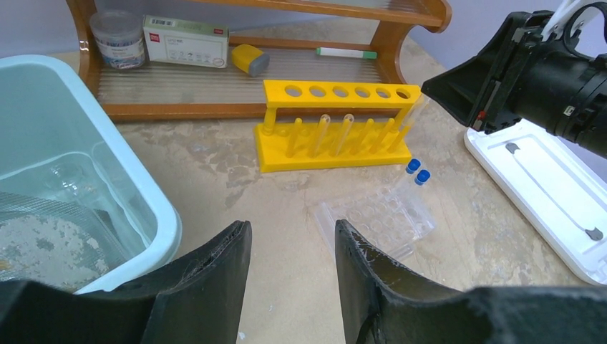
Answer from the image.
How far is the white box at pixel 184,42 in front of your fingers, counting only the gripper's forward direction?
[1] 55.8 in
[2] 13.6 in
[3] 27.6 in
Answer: 2
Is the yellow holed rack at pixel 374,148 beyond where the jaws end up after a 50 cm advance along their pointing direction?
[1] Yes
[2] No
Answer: 2
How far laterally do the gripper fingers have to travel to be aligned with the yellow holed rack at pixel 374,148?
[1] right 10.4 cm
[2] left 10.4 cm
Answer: 1
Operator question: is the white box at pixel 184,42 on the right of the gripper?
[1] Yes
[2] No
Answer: 2
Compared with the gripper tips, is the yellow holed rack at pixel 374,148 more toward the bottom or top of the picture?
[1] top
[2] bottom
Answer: 1
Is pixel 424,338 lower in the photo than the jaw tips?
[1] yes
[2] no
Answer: 1
